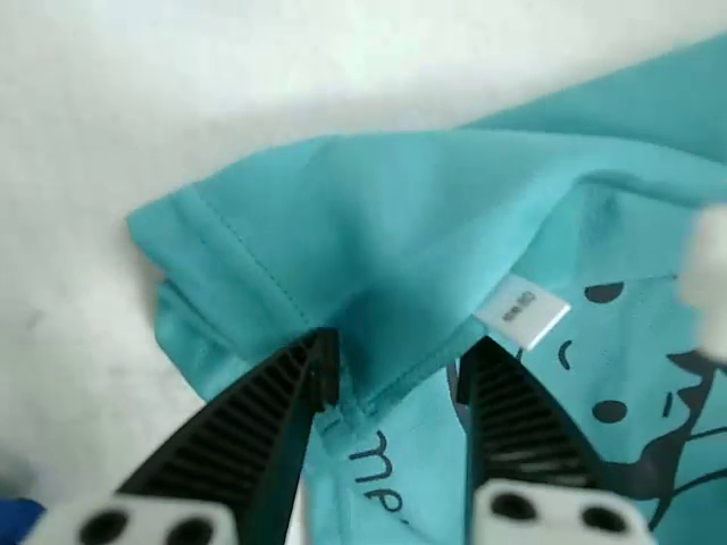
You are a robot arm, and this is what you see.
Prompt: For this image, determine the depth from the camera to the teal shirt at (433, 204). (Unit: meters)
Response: 0.130 meters.

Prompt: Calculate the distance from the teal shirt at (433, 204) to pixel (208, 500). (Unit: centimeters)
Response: 8.4 centimeters.

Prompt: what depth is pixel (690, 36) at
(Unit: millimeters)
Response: 140 millimeters.

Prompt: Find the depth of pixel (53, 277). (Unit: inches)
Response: 6.4 inches.

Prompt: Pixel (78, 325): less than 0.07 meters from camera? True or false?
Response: False.

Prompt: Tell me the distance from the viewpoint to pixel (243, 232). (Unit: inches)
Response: 5.7 inches.

